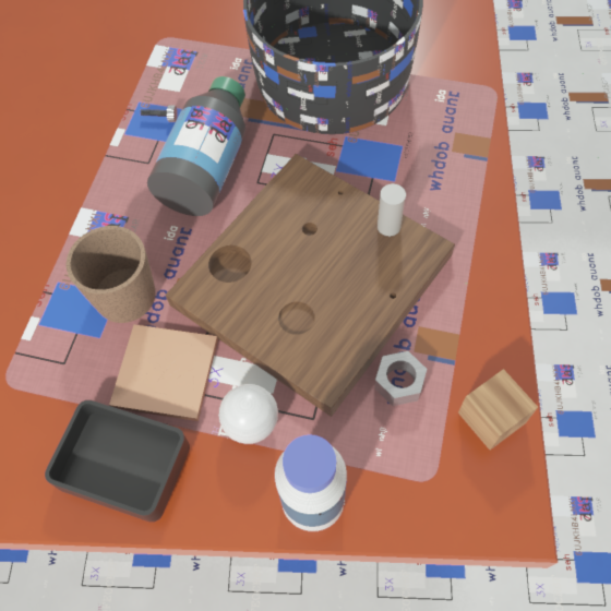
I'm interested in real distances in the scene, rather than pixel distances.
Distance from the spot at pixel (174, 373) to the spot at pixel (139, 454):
62 mm
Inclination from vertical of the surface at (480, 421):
1°
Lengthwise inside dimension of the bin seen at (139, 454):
74 mm
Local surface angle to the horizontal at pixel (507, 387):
0°
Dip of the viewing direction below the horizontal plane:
63°
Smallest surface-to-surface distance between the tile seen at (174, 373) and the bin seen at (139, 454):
4 mm
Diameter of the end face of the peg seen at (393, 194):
18 mm
